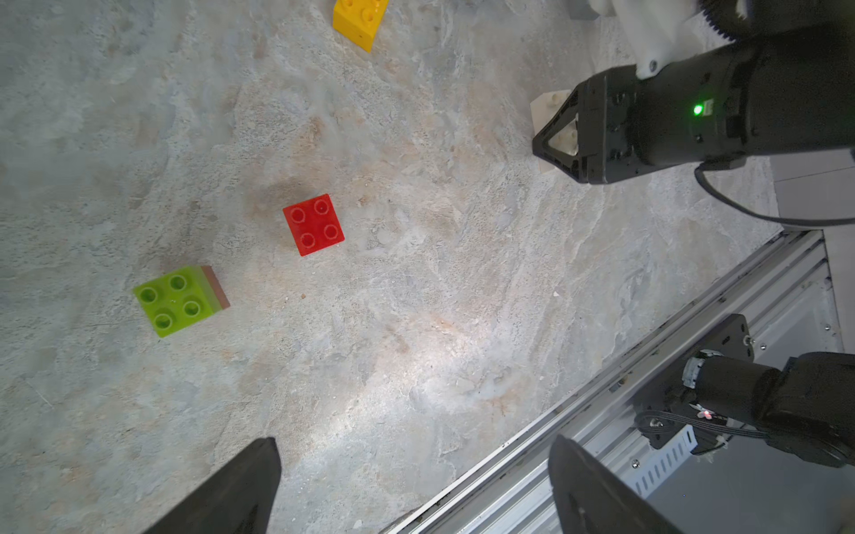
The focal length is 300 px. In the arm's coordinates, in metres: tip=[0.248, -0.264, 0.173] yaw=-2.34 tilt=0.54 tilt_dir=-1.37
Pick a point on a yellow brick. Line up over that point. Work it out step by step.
Yellow brick: pixel (360, 26)
Spot straight below the gripper: (353, 341)
Gap right in the image ≈ 0.004 m
Gap up in the image ≈ 0.219 m
Image right, in the arm's axes = (cos(yaw), sin(yaw)) = (cos(-2.34), sin(-2.34)) = (-0.696, -0.718)
Image up, in the arm's axes = (-sin(yaw), cos(yaw)) = (0.718, -0.696)
Move = gap right × image right + gap up × image up = 0.004 × (-0.696, -0.718) + 0.219 × (0.718, -0.696) = (0.154, -0.155) m
Goal = tip + move = (0.248, -0.264) + (0.154, -0.155) = (0.402, -0.419) m
Distance to move = √(0.154² + (-0.155)²) = 0.218 m
Lined up before moving (within 0.02 m)? 0.218 ≥ 0.02, so no
